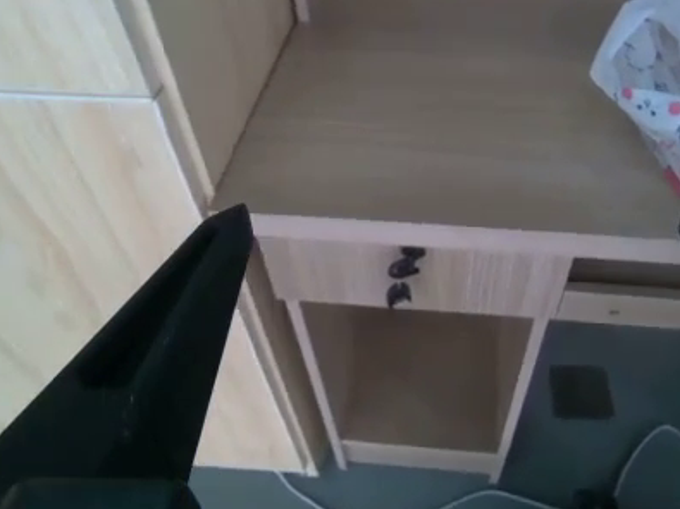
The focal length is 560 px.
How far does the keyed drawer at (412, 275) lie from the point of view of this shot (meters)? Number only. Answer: 0.498
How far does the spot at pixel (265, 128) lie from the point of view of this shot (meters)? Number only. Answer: 0.525
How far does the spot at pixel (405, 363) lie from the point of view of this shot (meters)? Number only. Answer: 0.925
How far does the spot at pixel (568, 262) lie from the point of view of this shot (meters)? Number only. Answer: 0.460
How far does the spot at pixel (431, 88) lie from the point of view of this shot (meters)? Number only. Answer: 0.542
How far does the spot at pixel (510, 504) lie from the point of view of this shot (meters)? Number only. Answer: 0.878
